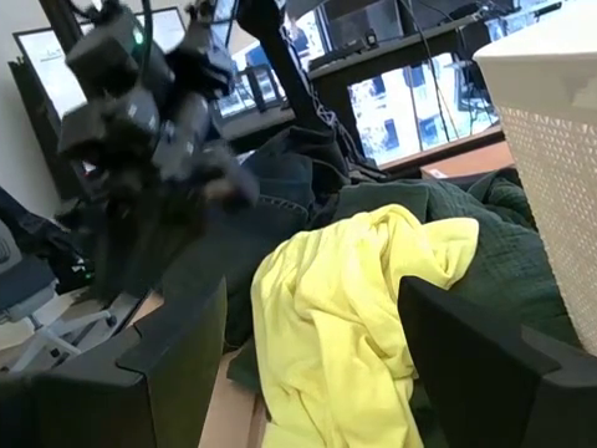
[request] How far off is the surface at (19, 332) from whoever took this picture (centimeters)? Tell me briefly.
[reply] The depth of the surface at (19, 332) is 309 centimeters.
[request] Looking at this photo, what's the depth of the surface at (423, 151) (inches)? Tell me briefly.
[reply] From where the picture was taken, the surface at (423, 151) is about 34 inches away.
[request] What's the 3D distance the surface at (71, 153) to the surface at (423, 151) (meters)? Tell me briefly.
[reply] Measured point to point, the surface at (71, 153) and the surface at (423, 151) are 0.73 meters apart.
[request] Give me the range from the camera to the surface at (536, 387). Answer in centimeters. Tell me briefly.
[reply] The camera sees the surface at (536, 387) at a depth of 6 centimeters.
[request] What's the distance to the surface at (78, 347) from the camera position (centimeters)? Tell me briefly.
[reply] The range from the camera to the surface at (78, 347) is 270 centimeters.
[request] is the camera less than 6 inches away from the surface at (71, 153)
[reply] no
